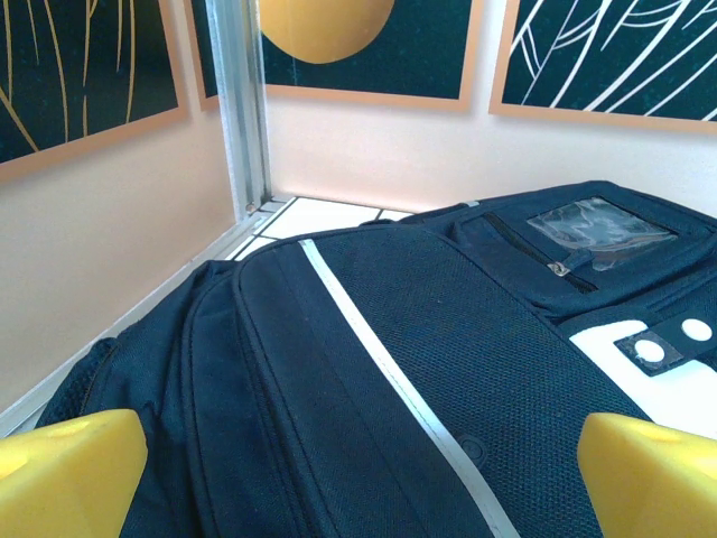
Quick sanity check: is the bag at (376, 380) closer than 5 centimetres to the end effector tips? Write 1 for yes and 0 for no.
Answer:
0
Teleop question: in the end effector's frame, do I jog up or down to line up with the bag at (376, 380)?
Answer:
down
